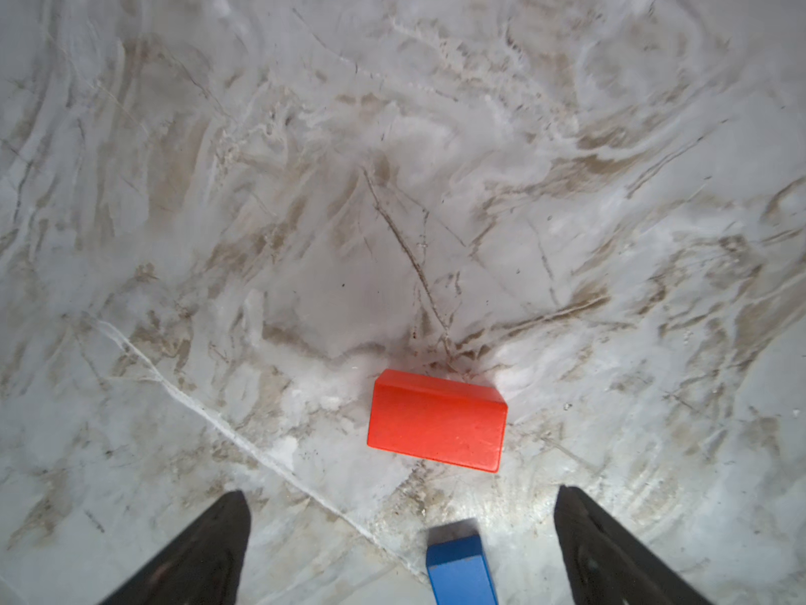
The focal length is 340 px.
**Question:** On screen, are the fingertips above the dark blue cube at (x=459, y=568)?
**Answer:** Yes.

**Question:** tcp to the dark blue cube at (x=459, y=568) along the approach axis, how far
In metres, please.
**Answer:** 0.038 metres ahead.

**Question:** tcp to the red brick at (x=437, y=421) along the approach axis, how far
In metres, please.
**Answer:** 0.057 metres ahead.

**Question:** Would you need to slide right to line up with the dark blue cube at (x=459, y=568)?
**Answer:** yes

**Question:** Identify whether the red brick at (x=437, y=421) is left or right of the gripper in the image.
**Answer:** Right, as far as I can tell.

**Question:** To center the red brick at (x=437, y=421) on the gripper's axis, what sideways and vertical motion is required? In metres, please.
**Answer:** It's 0.017 metres to the right and 0.021 metres down in the gripper's frame.

